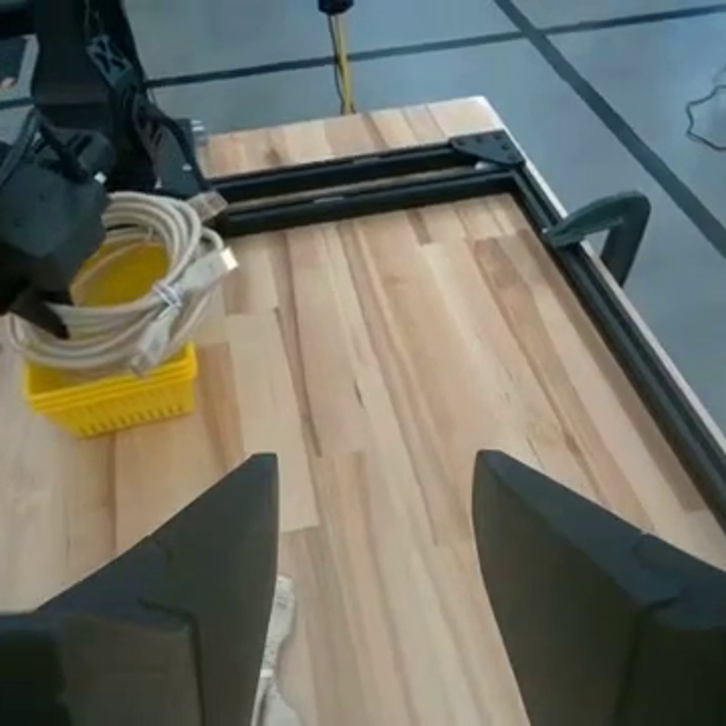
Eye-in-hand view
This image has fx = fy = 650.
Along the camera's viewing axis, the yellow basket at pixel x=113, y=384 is 44 cm out.
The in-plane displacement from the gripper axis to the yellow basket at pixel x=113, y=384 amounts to 15 cm left and 11 cm down.
